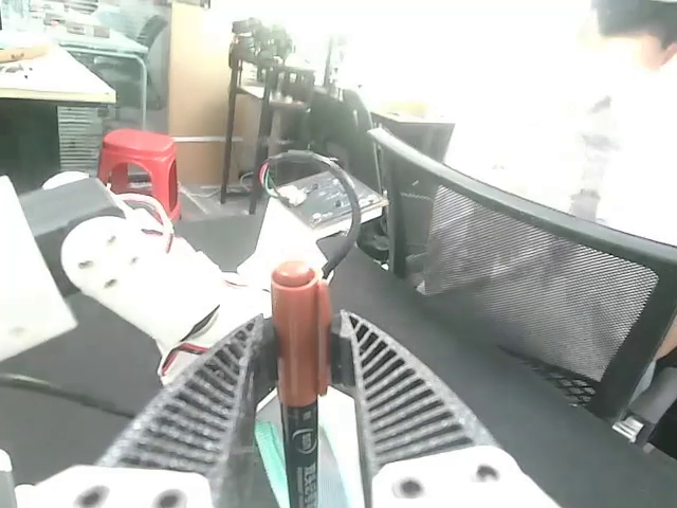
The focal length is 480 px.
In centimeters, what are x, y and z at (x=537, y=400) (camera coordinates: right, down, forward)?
(18.9, 14.5, 47.4)

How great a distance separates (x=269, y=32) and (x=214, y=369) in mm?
2118

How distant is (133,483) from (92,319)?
1.406 feet

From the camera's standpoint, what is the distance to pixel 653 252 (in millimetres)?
463

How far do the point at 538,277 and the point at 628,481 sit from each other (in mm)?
230

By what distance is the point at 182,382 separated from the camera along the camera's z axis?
3.83 inches

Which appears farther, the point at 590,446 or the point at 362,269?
the point at 362,269

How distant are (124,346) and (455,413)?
40.4 centimetres

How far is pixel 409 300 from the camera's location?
57.5 centimetres

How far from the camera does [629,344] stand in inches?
20.33

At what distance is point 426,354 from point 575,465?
16.2 cm

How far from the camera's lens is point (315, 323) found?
124 millimetres

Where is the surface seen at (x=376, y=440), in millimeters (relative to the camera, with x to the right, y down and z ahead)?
(5, 33, 86)

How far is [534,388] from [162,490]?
0.481m

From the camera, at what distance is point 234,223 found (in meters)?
0.668

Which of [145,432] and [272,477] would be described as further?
[272,477]

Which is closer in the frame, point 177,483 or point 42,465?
point 177,483

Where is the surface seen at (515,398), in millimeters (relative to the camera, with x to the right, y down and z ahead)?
(166, 141, 470)

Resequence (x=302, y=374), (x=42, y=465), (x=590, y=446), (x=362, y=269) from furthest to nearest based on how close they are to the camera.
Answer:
(x=362, y=269) → (x=590, y=446) → (x=42, y=465) → (x=302, y=374)

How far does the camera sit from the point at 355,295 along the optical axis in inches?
21.91

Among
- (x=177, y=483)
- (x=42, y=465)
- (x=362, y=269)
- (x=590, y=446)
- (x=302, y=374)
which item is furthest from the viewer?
(x=362, y=269)

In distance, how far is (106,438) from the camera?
1.138 ft

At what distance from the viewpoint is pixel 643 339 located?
503 mm
